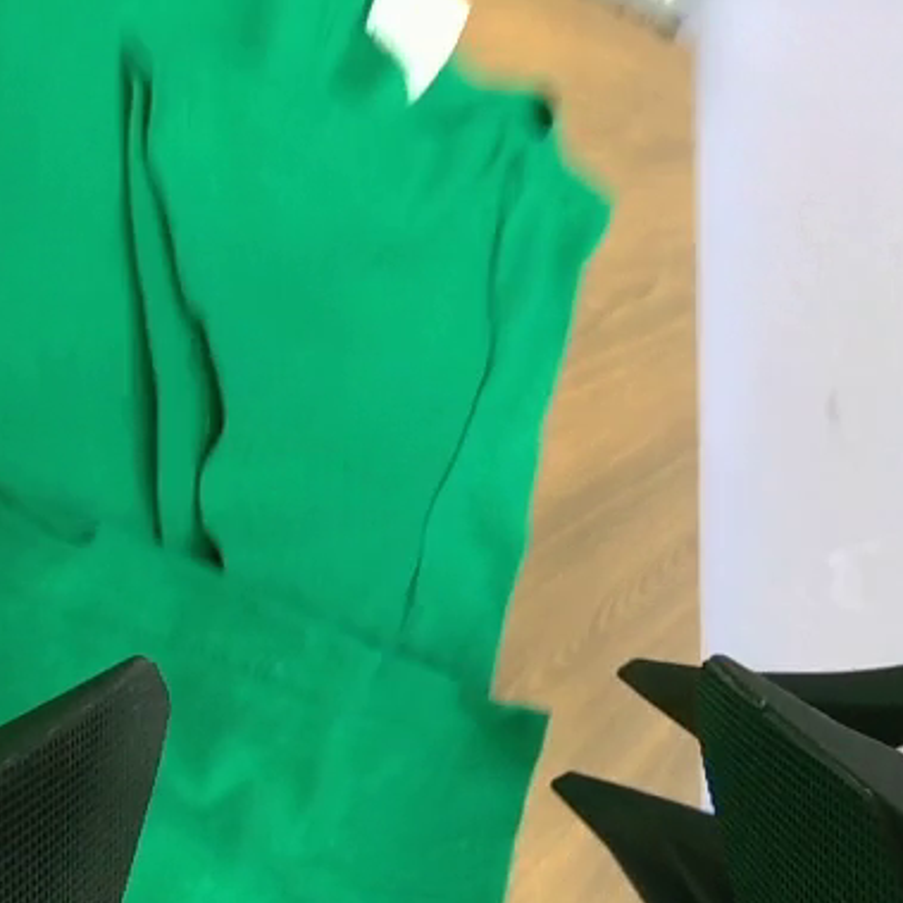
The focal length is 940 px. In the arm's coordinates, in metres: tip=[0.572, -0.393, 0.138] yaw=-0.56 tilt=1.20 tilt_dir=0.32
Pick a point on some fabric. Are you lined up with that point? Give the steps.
Fabric: at (196, 406)
Going straight down, the gripper lands at: (32, 617)
Error right in the image ≈ 0.048 m
Error up in the image ≈ 0.049 m
Image right, in the arm's axes = (cos(yaw), sin(yaw)) = (cos(-0.56), sin(-0.56)) = (0.847, -0.531)
Image up, in the arm's axes = (-sin(yaw), cos(yaw)) = (0.531, 0.847)
Move = error right × image right + error up × image up = 0.048 × (0.847, -0.531) + 0.049 × (0.531, 0.847) = (0.067, 0.016) m
Goal = tip + move = (0.572, -0.393) + (0.067, 0.016) = (0.639, -0.377) m
Length of the move = √(0.067² + 0.016²) = 0.069 m
Lined up (within 0.02 m)? 0.069 ≥ 0.02, so no
